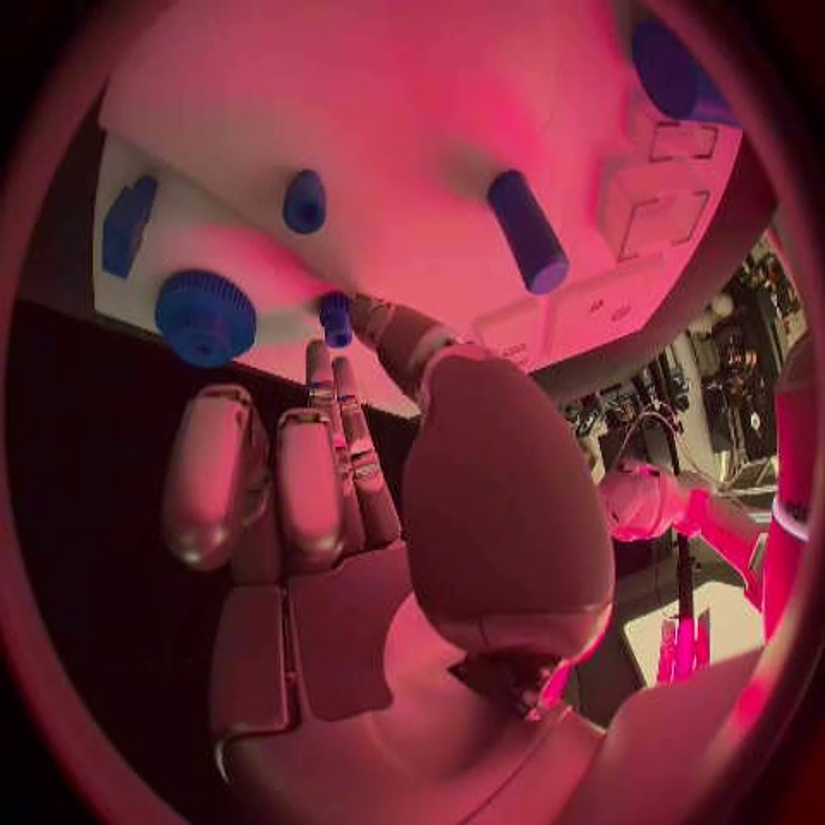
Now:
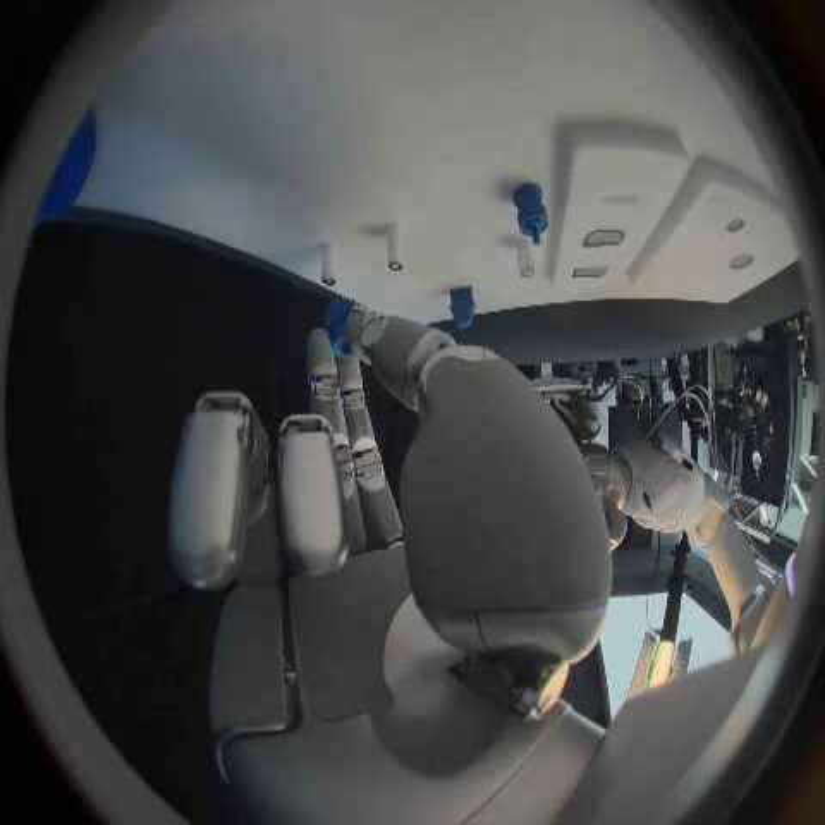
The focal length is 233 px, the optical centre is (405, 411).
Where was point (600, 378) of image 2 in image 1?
[586, 414]
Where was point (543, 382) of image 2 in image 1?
hidden
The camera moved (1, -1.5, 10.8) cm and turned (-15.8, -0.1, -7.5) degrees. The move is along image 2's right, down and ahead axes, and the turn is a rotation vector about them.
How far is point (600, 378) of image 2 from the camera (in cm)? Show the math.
Same point in image 1: (586, 414)
Lens distortion: too large to triangulate
Depth by eye ~ 110.6 cm
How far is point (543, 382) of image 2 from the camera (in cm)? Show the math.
Same point in image 1: hidden, so can't triangulate
Depth by eye ~ 136.9 cm
